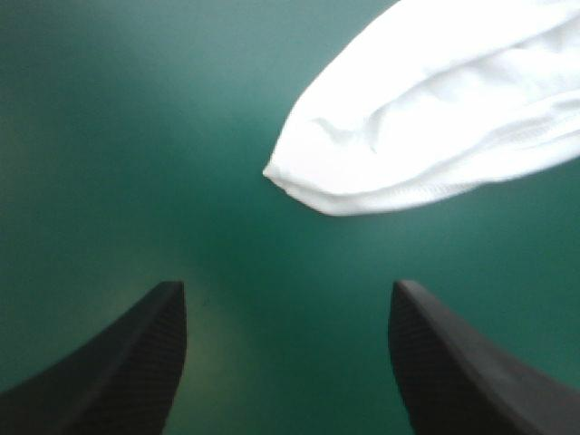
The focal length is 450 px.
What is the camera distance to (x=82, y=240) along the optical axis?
217mm

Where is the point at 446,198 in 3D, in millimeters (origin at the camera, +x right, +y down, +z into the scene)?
(76, 2, 215)

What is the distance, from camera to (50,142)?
0.210 m

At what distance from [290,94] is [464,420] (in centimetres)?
16.0

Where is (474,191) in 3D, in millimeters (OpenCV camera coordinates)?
(90, -2, 215)

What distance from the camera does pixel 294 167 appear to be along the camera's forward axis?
8.29 inches

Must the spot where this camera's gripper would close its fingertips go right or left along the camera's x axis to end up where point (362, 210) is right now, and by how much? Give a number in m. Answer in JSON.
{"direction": "right", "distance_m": 0.035}

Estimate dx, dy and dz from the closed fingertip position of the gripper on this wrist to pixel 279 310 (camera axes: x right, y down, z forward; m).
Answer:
(-0.005, 0.026, 0.104)

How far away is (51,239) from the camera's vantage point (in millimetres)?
217

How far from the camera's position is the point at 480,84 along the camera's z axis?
207mm

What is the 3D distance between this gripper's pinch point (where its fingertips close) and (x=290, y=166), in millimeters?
101

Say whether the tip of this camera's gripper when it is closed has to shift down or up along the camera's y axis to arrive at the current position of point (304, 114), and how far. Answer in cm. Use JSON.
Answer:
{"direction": "up", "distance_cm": 6.9}

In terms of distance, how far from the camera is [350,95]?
8.13 inches

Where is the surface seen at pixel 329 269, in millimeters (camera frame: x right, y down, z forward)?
(21, 37, 221)

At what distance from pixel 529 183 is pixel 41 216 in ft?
0.762

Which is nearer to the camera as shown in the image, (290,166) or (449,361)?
(449,361)

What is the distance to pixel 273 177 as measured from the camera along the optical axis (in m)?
0.213

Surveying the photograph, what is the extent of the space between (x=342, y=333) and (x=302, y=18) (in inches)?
6.00

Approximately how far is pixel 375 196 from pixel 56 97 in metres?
0.155

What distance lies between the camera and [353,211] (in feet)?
0.702

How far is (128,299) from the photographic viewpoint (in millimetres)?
222

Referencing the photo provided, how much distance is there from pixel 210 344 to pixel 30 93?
14.6 cm

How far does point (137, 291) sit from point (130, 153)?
0.068 meters

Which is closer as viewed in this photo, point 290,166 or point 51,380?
point 51,380

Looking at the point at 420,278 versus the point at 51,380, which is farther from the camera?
the point at 420,278
